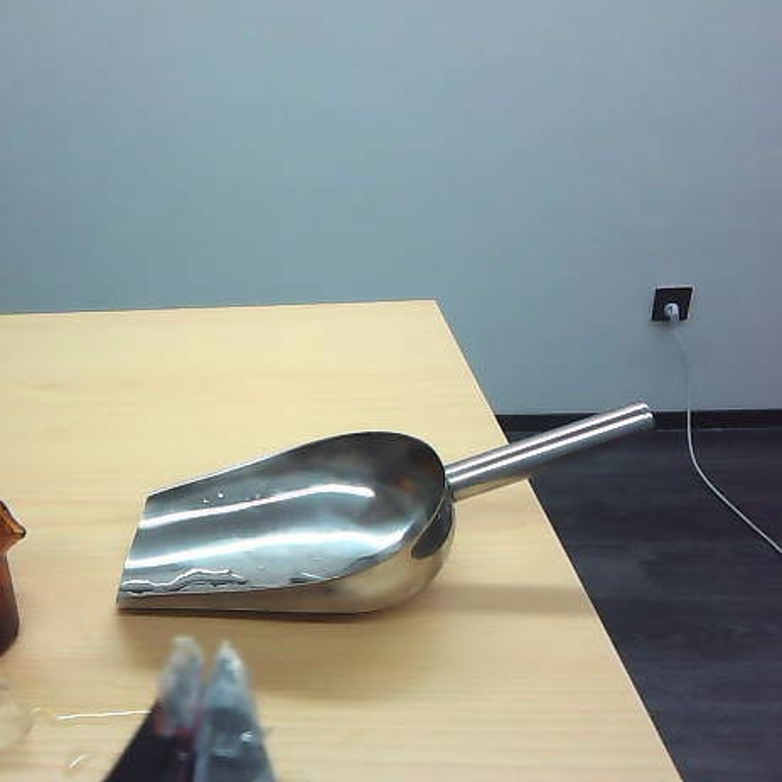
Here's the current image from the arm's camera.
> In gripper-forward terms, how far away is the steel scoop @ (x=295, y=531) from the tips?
Roughly 0.228 m ahead of the tips.
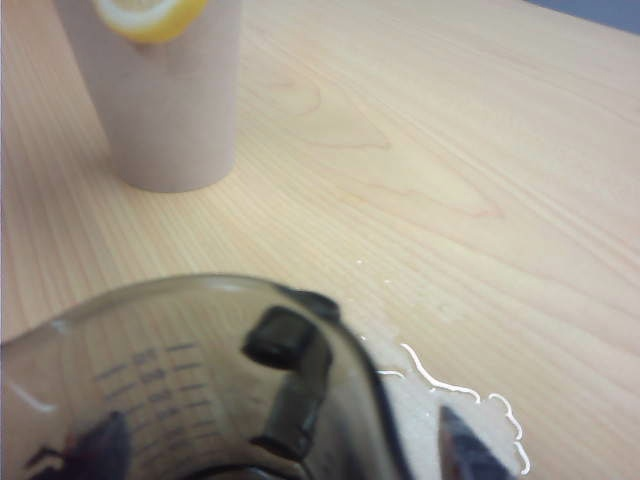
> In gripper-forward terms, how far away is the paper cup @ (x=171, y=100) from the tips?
Roughly 0.106 m ahead of the tips.
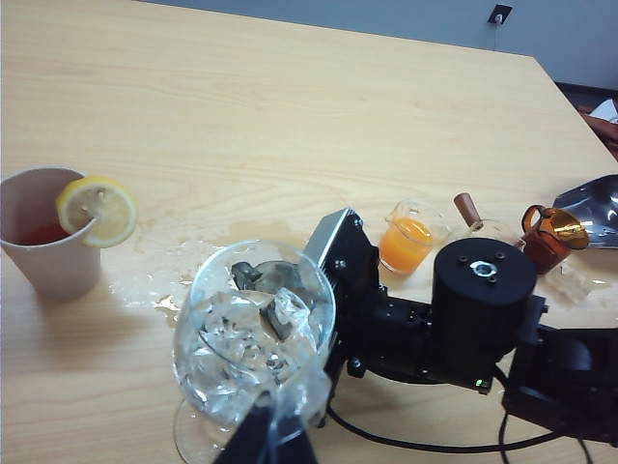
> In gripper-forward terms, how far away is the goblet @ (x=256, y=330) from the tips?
Roughly 0.087 m ahead of the tips.
